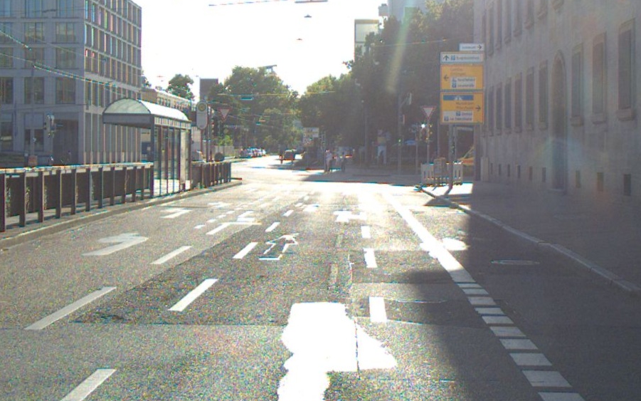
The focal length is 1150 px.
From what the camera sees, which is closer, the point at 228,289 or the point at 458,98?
the point at 228,289

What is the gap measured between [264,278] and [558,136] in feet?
94.3

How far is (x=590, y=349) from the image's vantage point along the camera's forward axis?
30.8ft

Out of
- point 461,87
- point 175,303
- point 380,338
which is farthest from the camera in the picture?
point 461,87

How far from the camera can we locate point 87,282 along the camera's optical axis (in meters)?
13.8

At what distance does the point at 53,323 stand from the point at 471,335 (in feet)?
12.4

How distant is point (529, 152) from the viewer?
47722 mm

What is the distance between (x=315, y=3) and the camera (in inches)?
2189

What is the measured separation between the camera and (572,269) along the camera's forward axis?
16212 millimetres

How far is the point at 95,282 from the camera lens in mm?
13769

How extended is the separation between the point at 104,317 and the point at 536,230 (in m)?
14.5

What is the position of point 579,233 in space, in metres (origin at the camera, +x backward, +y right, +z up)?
(-21.85, 4.90, -0.60)

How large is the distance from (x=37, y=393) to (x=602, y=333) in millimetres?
5178

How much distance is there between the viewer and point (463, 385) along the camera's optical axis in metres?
7.90

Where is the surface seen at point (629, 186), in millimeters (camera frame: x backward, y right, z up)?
(-30716, 8247, 372)

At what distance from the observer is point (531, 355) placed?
29.5 ft

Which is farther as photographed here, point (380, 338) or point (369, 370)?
point (380, 338)

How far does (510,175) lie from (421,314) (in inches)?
1717

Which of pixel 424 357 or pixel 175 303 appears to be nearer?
pixel 424 357

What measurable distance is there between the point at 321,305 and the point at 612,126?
2218 cm

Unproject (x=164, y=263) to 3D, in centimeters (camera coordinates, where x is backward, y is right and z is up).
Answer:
(-1687, -228, -87)

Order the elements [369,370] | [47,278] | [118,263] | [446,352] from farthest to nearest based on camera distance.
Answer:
1. [118,263]
2. [47,278]
3. [446,352]
4. [369,370]

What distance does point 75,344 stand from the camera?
929cm
